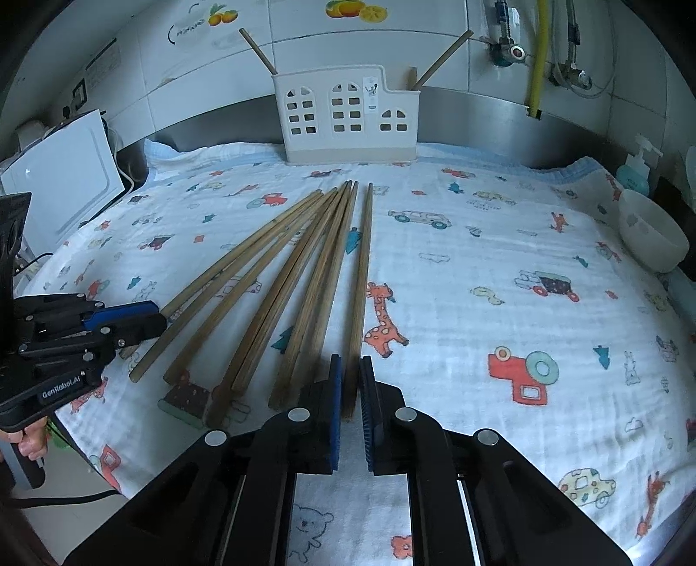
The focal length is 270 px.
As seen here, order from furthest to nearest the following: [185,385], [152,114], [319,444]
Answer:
[152,114] → [185,385] → [319,444]

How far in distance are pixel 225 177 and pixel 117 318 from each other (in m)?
0.312

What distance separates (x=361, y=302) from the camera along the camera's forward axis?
15.7cm

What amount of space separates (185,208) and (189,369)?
256 millimetres

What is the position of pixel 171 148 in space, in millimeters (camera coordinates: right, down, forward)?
(-370, -311, 410)

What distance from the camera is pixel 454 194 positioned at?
0.258m

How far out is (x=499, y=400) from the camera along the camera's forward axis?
10.9cm

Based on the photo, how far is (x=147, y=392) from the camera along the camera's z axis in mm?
121

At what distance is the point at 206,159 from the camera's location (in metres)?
0.411

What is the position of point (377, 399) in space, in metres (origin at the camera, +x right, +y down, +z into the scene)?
(0.010, 0.036, 0.088)

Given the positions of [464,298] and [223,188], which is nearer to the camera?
[464,298]

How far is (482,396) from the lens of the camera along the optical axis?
0.368 ft

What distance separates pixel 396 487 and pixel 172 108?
69.0 centimetres

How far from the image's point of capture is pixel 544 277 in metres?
0.163

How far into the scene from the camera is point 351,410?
113mm

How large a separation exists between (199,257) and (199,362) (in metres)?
0.112

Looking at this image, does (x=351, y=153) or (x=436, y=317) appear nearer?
(x=436, y=317)
